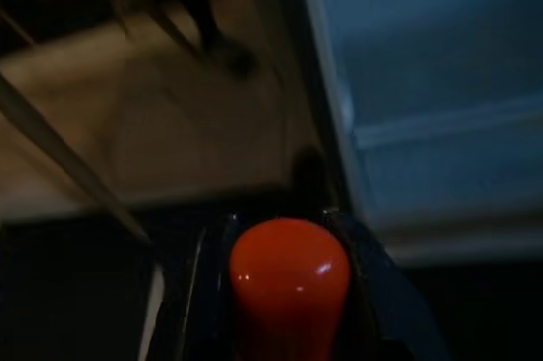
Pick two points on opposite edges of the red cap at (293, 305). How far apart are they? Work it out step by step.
Physical size ≈ 2.1 cm
Edges: (234, 305), (344, 305)
Size in the image = 344 − 234 = 110 px
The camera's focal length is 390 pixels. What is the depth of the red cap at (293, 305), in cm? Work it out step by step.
Depth = focal length × physical size / size in the image = 390 × 2.1 / 110 = 7.4 cm
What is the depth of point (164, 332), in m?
0.067
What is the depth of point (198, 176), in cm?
93.8
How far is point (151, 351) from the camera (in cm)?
6.5
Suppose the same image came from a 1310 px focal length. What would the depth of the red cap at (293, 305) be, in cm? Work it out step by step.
Depth = focal length × physical size / size in the image = 1310 × 2.1 / 110 = 25.0 cm
